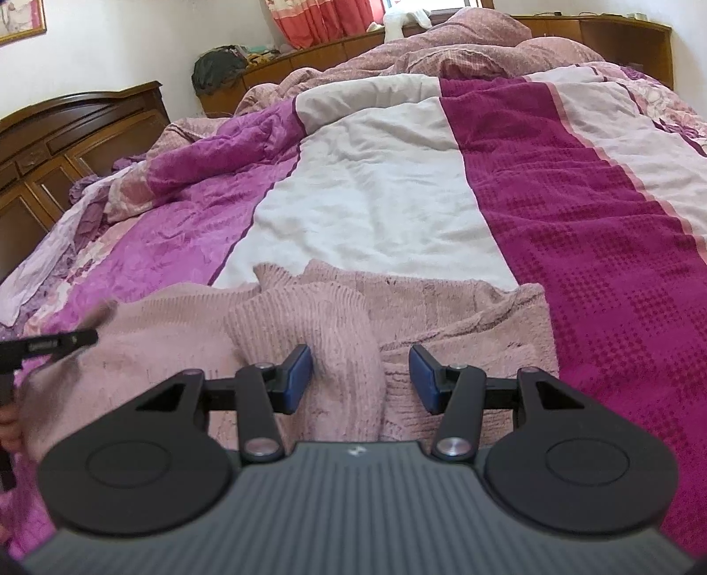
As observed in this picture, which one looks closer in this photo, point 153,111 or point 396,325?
point 396,325

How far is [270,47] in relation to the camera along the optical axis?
213.5 centimetres

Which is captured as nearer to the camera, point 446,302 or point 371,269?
point 446,302

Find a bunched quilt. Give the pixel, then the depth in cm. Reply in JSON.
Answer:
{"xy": [442, 58], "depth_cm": 56.8}

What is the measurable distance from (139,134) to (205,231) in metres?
1.53

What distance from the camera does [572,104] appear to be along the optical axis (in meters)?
0.38

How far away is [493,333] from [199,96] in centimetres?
272.5

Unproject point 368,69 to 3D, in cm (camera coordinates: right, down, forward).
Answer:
(3.0, -61.0, 86.5)

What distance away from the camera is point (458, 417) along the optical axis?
0.216 ft

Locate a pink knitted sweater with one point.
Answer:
(309, 319)

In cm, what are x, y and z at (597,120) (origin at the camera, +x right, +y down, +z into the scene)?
(36.1, -22.7, 36.0)

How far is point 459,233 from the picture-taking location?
276 millimetres

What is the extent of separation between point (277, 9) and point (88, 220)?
2226mm

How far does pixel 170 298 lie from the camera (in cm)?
30.6

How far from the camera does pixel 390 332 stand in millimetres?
209

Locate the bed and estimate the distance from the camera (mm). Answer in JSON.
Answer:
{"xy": [376, 199], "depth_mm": 360}

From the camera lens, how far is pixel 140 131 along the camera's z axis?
55.79 inches

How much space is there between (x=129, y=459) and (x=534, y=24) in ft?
8.33

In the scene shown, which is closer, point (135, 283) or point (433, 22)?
point (135, 283)

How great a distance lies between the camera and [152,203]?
671 mm
